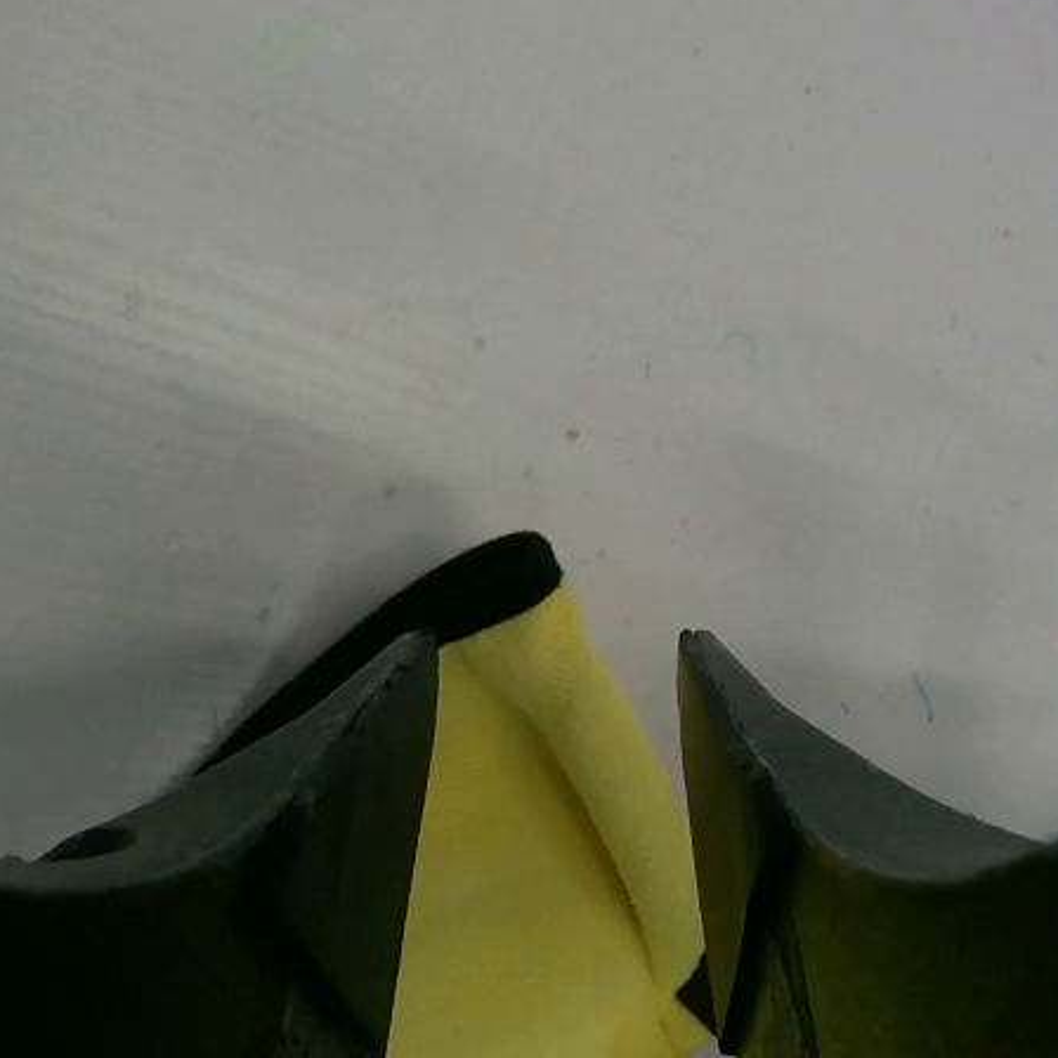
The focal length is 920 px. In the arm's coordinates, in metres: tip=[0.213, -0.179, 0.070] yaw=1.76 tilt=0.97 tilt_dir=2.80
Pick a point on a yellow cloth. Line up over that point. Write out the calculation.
Yellow cloth: at (556, 910)
Going straight down, the gripper lands at: (400, 601)
Offset right in the picture ≈ 0.040 m
Offset up in the picture ≈ -0.080 m
Picture right, in the arm's axes = (cos(yaw), sin(yaw)) = (cos(1.76), sin(1.76)) = (-0.188, 0.982)
Picture up, in the arm's axes = (-sin(yaw), cos(yaw)) = (-0.982, -0.188)
Move = offset right × picture right + offset up × picture up = 0.040 × (-0.188, 0.982) + (-0.080) × (-0.982, -0.188) = (0.071, 0.054) m
Goal = tip + move = (0.213, -0.179) + (0.071, 0.054) = (0.284, -0.125) m
Distance to move = √(0.071² + 0.054²) = 0.089 m
Already lined up (within 0.02 m)? 0.089 ≥ 0.02, so no
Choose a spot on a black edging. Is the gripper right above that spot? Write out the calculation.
Black edging: at (497, 579)
Going straight down, the gripper lands at: (400, 601)
Offset right in the picture ≈ 0.020 m
Offset up in the picture ≈ 0.003 m
Picture right, in the arm's axes = (cos(yaw), sin(yaw)) = (cos(1.76), sin(1.76)) = (-0.188, 0.982)
Picture up, in the arm's axes = (-sin(yaw), cos(yaw)) = (-0.982, -0.188)
Move = offset right × picture right + offset up × picture up = 0.020 × (-0.188, 0.982) + 0.003 × (-0.982, -0.188) = (-0.007, 0.019) m
Goal = tip + move = (0.213, -0.179) + (-0.007, 0.019) = (0.206, -0.160) m
Distance to move = √((-0.007)² + 0.019²) = 0.02025 m
Lined up (within 0.02 m)? 0.02025 ≥ 0.02, so no
